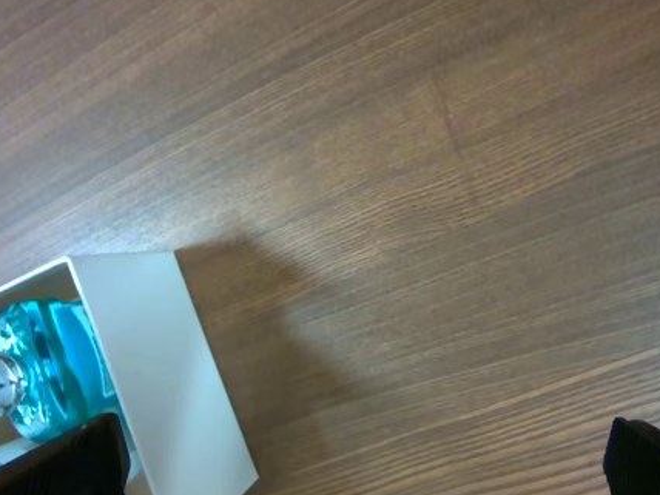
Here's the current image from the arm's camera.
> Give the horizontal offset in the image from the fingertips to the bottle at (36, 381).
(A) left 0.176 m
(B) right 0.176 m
A
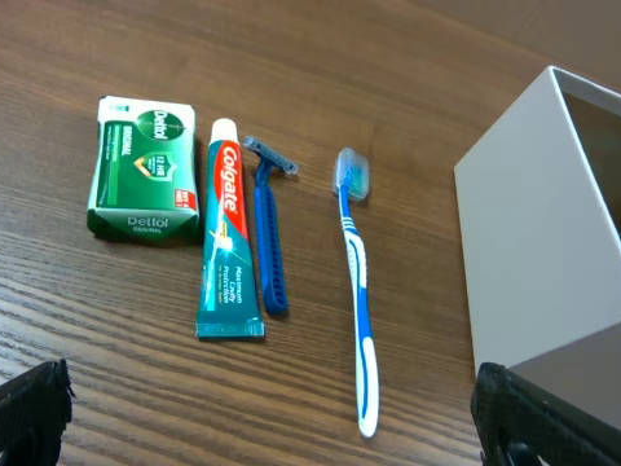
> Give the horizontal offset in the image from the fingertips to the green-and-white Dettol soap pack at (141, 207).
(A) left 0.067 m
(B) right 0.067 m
A
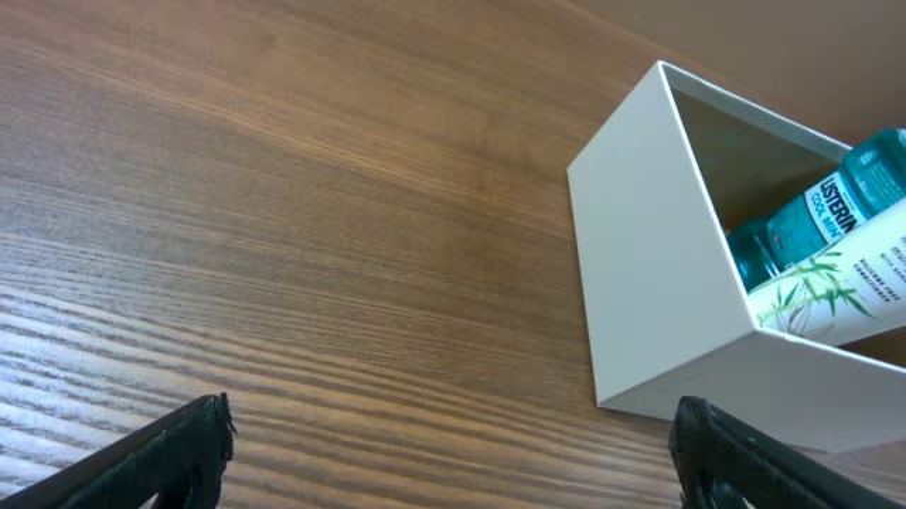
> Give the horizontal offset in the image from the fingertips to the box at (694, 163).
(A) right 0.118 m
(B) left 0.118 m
A
